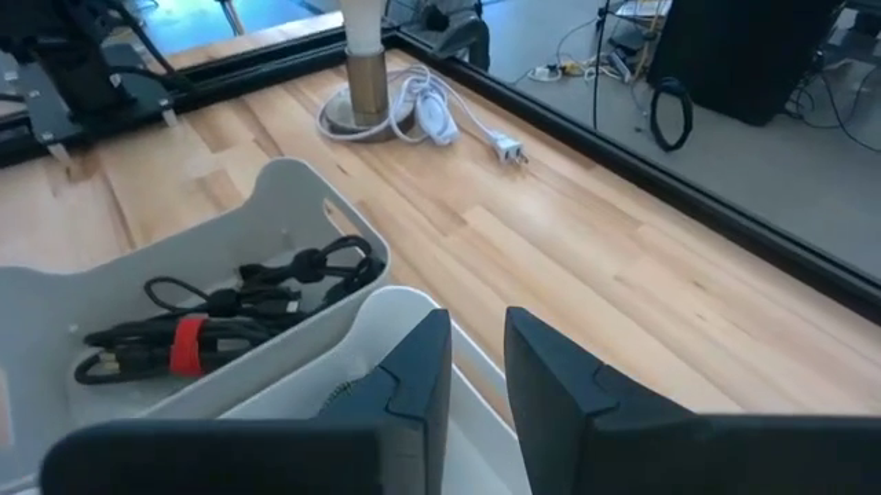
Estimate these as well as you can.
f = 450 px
How much lateral travel brings the tool tip in line with the white bin at pixel <57, 307>? A rough figure will do. Reply in plain English.
Answer:
Looks like 0.24 metres left.
How much approach distance remains between the fingertips and the white bin at pixel <57, 307>? A rough figure will do. Reply in plain English.
Answer:
0.14 metres more.
